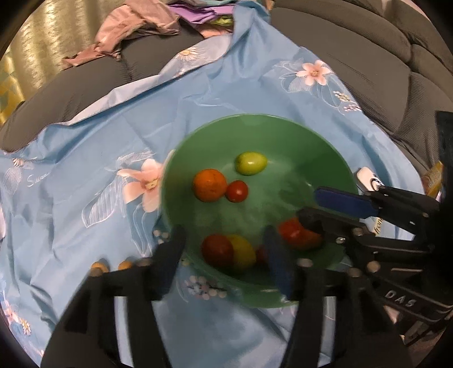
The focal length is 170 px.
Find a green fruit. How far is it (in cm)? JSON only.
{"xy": [251, 163], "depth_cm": 23.3}
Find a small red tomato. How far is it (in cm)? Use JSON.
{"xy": [237, 192], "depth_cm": 21.5}
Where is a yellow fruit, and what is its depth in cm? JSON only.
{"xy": [243, 252], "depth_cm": 16.1}
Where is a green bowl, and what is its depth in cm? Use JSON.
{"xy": [254, 124], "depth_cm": 22.1}
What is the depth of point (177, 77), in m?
0.41
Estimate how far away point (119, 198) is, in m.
0.21
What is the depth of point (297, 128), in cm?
20.5
